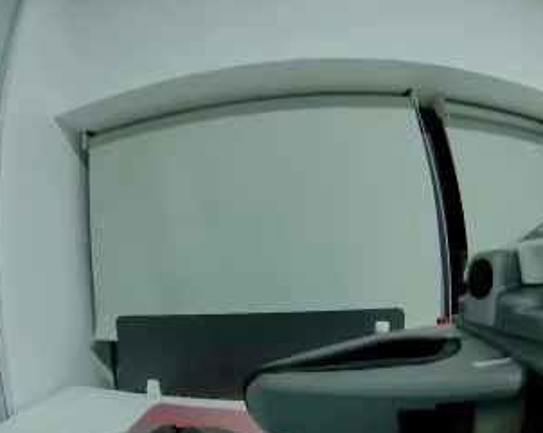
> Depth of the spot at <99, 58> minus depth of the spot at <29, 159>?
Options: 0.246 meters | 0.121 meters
0.246 meters
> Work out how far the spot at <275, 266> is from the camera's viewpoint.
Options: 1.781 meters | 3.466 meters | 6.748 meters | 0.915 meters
0.915 meters
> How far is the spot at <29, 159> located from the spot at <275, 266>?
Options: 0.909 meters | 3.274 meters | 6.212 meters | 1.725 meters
0.909 meters
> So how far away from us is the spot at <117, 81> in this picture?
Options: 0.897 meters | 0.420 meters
0.897 meters
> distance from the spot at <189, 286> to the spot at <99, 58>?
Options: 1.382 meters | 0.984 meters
0.984 meters
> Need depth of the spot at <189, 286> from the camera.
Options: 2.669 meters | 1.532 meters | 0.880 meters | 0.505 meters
0.880 meters
